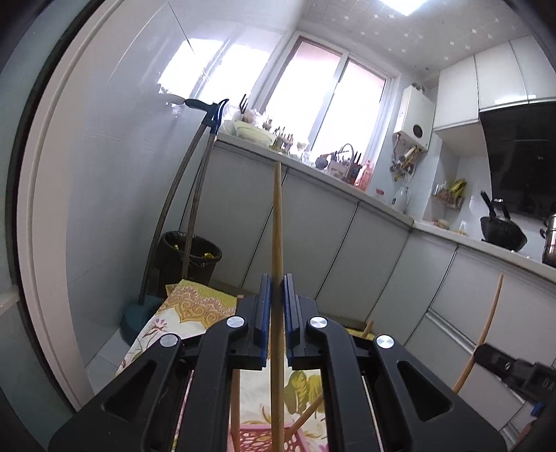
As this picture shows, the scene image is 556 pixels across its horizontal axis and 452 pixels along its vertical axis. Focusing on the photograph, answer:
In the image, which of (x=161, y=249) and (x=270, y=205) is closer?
(x=161, y=249)

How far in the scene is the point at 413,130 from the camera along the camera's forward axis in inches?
54.86

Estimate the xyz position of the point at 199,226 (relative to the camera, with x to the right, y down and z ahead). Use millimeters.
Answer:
(-385, -5, 999)

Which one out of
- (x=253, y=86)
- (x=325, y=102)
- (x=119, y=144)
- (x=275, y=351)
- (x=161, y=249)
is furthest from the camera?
(x=325, y=102)

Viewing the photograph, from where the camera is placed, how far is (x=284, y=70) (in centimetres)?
153.3

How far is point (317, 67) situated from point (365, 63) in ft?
1.724

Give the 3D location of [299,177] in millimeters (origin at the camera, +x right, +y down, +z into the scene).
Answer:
(98, -240, 1003)

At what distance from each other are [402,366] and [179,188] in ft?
3.068

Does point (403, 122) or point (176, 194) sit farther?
point (403, 122)

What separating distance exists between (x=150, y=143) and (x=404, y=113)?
5.999 ft

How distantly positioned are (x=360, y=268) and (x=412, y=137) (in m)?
1.207

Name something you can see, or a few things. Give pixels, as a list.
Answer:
- wooden chopstick (277, 216)
- pink lattice basket (257, 440)

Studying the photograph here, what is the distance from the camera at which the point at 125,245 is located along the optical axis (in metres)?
0.509

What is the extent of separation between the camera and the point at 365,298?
3.834 ft

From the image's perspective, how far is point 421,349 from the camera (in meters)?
0.701

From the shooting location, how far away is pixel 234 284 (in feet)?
3.515

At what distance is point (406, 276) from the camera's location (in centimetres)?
101.6

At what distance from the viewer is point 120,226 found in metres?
0.451
